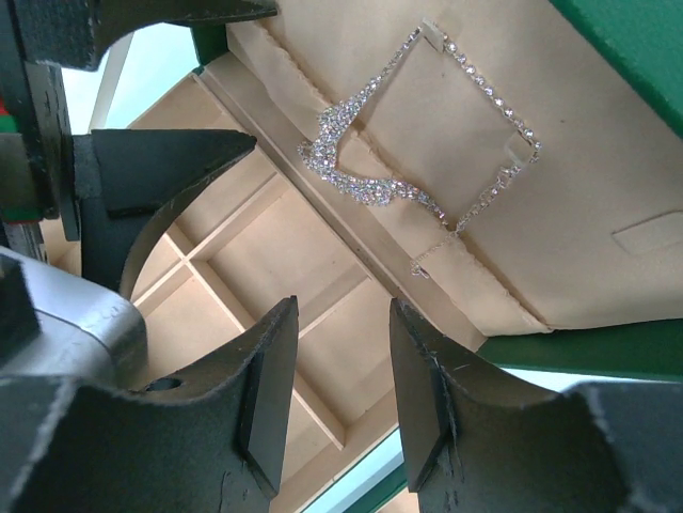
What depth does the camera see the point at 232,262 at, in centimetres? I'd estimate 28.6 centimetres.
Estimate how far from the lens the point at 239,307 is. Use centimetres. That's 27.4 centimetres.
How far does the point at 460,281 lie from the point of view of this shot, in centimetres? Its depth is about 20.1 centimetres.
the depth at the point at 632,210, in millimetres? 105 millimetres from the camera.
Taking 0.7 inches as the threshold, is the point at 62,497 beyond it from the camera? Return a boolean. True
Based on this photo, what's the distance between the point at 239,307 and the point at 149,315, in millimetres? Somewhere around 68 millimetres.
